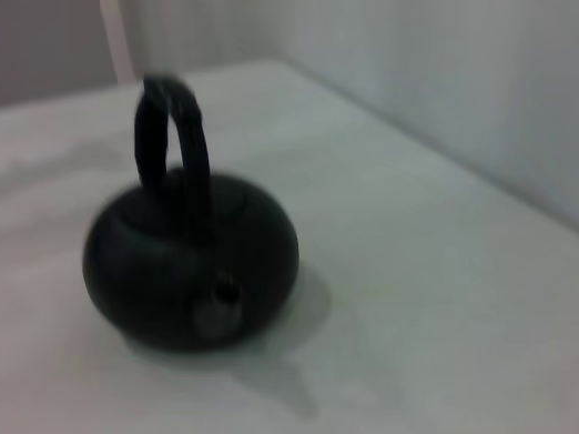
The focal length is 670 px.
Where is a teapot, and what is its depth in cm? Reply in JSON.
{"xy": [191, 266], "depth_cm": 35.4}
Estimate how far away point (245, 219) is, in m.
0.38
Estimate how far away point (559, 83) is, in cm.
45.4
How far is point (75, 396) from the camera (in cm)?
38.7
